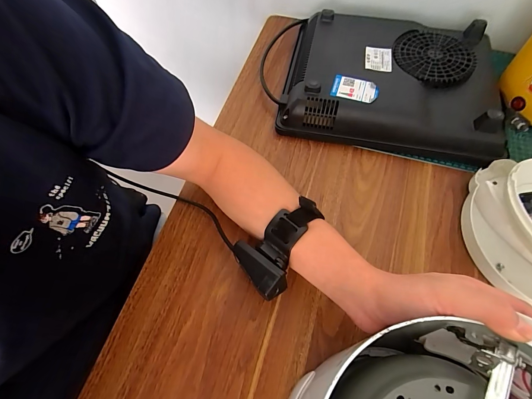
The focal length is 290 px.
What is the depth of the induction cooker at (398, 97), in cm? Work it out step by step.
Edges: (259, 78), (499, 94)
True size ≈ 39.5 cm
Size in pixels = sqrt((499 - 259)^2 + (94 - 78)^2) = 241 px
Distance from the camera = focal length * true size / size in pixels = 290 * 39.5 / 241 = 47.5 cm
